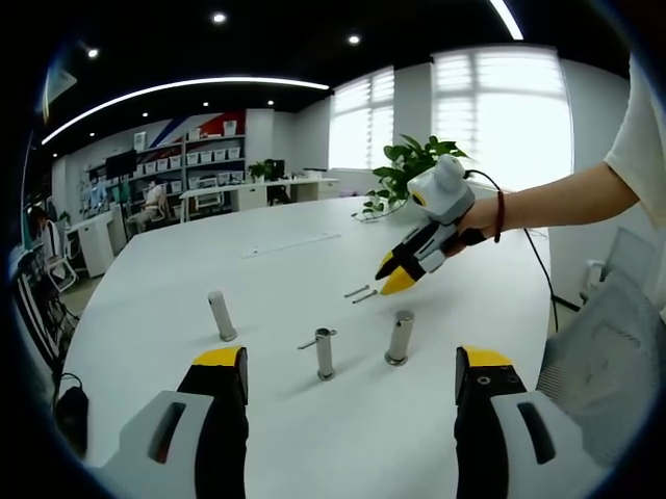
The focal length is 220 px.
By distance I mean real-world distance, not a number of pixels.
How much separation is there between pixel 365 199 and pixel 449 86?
2144 mm

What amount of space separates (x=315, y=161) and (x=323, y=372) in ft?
16.12

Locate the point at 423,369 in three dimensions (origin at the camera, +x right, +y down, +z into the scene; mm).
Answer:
(83, 129, 210)

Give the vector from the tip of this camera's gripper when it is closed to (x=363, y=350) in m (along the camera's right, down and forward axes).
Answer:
(0.015, 0.057, 0.126)

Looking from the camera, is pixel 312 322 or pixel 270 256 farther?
pixel 270 256

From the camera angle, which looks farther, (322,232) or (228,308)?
(322,232)

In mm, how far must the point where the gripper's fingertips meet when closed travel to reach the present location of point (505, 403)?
85

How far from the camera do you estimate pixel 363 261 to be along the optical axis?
0.48m

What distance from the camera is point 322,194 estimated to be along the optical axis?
329.2cm

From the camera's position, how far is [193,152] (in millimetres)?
3632

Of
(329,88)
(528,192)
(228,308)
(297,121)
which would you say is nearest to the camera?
(528,192)

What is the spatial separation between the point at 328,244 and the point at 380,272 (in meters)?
0.27

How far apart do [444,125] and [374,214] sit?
2175mm

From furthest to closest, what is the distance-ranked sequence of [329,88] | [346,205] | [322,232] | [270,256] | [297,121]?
[297,121] → [329,88] → [346,205] → [322,232] → [270,256]

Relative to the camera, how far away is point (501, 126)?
1624 millimetres

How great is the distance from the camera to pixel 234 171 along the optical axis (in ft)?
14.17

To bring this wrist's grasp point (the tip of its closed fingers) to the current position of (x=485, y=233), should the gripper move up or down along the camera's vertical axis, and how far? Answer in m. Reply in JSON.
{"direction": "up", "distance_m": 0.086}

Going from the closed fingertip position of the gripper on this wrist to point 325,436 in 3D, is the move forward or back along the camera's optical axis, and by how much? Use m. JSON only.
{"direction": "forward", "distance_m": 0.023}

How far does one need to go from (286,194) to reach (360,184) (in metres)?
1.39

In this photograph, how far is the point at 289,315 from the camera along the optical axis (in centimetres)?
29.8

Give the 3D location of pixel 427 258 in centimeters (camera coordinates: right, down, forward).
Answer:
(10.0, 0.6, 26.6)

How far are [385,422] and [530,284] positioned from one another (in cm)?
45.4

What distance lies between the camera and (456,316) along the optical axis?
11.64 inches

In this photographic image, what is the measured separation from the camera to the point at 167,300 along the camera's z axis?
28.9 cm

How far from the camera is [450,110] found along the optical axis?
2047 mm

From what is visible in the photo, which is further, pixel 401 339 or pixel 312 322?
pixel 312 322

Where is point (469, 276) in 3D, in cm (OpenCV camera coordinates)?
(26.0, 4.8, 41.8)
